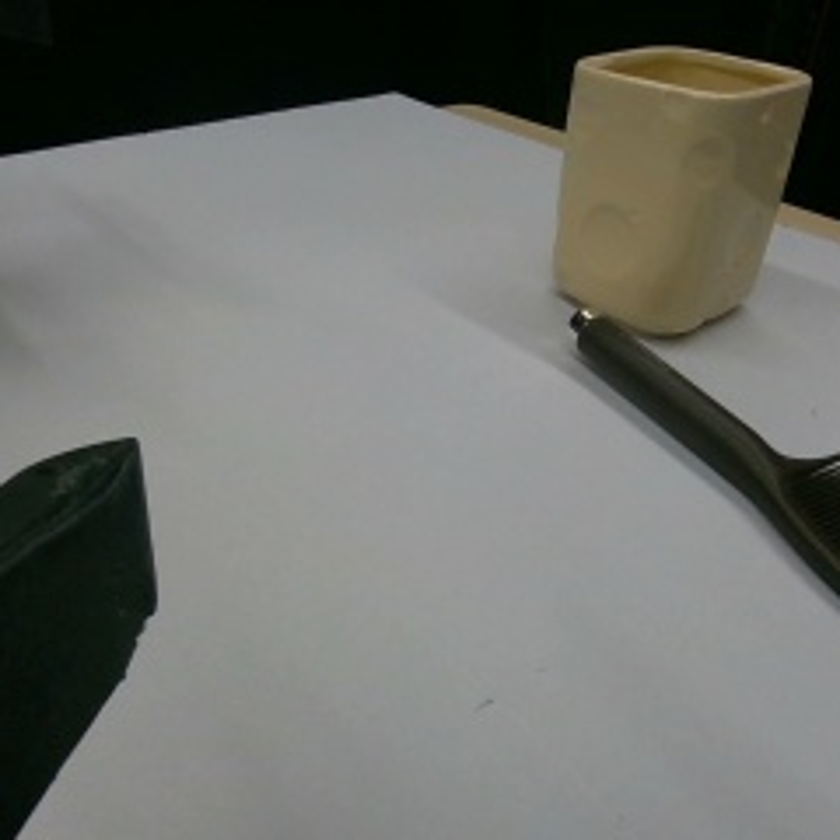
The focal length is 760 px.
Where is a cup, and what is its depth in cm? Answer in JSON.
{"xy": [684, 113], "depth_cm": 29.0}
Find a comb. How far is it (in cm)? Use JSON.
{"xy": [834, 516], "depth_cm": 24.6}
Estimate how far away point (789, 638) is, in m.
0.220
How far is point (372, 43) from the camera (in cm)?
135.4
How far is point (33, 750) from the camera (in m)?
0.064
